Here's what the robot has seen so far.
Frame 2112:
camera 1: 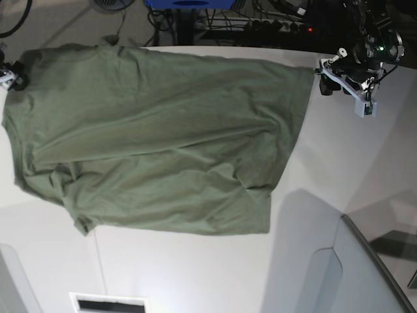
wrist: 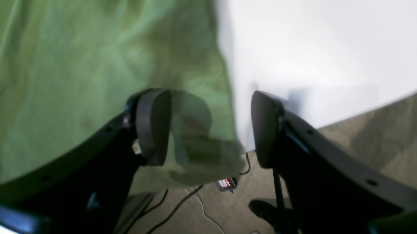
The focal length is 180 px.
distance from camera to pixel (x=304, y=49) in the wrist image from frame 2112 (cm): 10.1
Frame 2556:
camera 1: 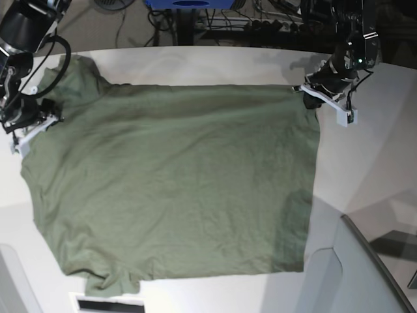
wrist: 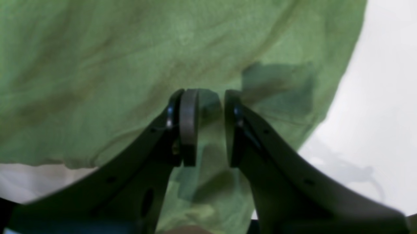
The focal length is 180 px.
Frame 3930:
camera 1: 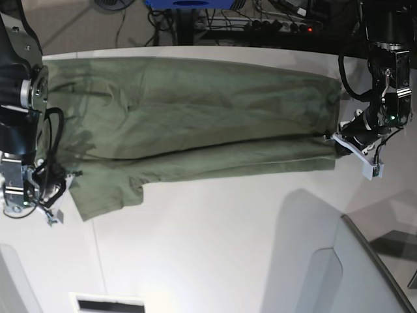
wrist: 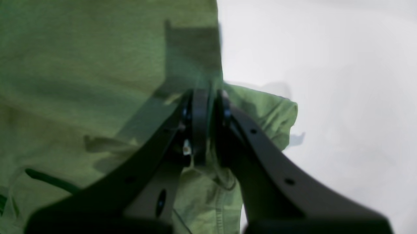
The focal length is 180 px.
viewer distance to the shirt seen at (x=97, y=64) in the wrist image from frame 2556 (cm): 13.9
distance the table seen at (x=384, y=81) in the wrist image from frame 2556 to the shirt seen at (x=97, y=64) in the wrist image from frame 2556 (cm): 20.0
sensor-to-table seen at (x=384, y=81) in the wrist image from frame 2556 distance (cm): 11.1
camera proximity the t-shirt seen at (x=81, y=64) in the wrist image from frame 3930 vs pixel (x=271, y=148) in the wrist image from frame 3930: pixel (x=271, y=148) in the wrist image from frame 3930
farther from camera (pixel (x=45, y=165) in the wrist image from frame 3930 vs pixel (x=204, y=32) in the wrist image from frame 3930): pixel (x=45, y=165) in the wrist image from frame 3930
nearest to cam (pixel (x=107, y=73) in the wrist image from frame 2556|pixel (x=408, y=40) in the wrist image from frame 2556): pixel (x=408, y=40) in the wrist image from frame 2556
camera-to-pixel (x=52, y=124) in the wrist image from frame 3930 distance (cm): 12.9
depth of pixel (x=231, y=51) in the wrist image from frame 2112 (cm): 11.3
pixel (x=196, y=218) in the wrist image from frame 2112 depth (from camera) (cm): 110.9
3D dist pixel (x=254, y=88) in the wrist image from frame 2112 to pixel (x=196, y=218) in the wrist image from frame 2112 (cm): 119.2
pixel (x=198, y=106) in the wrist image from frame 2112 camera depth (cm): 11.8
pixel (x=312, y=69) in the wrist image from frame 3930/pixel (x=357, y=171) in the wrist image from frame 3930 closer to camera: pixel (x=312, y=69) in the wrist image from frame 3930
